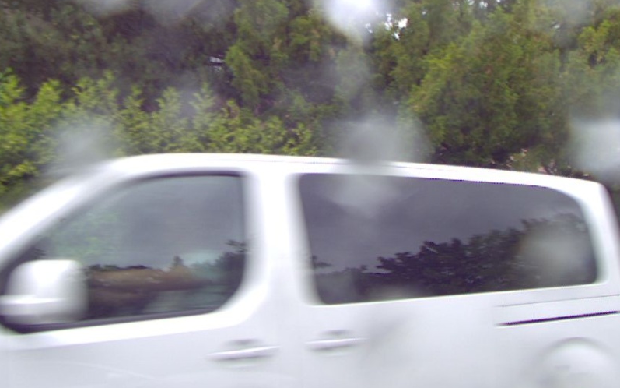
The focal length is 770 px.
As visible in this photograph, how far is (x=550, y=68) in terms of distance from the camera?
11.0 metres

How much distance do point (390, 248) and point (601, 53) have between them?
862 cm

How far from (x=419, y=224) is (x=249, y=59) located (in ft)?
30.0

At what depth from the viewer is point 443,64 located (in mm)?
10012

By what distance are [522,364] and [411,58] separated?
767cm

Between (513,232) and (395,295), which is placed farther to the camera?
(513,232)

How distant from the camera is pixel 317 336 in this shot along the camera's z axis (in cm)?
313

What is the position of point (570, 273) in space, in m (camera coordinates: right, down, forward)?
(1.29, 0.38, 3.96)

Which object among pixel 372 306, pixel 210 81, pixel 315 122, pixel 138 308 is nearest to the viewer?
pixel 138 308

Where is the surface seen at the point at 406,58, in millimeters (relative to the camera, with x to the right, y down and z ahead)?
(1316, -1803, 11004)

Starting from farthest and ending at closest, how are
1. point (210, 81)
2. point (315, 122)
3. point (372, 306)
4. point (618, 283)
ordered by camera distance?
1. point (210, 81)
2. point (315, 122)
3. point (618, 283)
4. point (372, 306)

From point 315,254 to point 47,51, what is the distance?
10.9m

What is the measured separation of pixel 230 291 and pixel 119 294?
1.35 ft

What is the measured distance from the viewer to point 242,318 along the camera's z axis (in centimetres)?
298

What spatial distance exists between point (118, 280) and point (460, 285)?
162 cm

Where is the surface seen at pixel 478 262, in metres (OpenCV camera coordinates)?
(0.77, 0.31, 3.65)

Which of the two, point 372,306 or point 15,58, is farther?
point 15,58

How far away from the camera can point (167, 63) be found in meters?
14.2

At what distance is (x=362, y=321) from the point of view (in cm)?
330

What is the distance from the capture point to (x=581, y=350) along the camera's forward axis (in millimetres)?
4098

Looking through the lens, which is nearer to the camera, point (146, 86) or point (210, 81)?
point (146, 86)

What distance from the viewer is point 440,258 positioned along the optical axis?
3615mm

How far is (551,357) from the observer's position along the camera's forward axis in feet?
12.9
